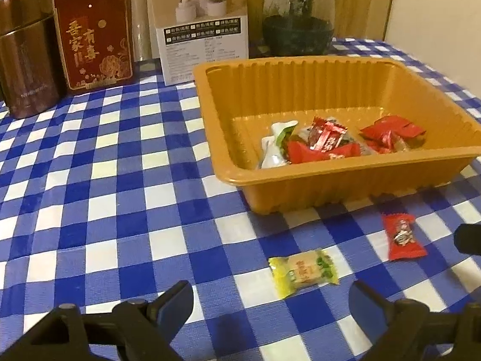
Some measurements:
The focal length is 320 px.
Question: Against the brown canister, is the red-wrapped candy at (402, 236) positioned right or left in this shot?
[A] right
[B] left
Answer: A

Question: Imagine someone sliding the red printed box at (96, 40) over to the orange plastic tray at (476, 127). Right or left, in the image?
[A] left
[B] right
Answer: B

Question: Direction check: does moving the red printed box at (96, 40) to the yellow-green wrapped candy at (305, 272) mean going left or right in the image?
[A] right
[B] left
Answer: A

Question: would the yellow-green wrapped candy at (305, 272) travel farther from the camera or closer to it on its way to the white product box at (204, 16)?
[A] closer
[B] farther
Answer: B

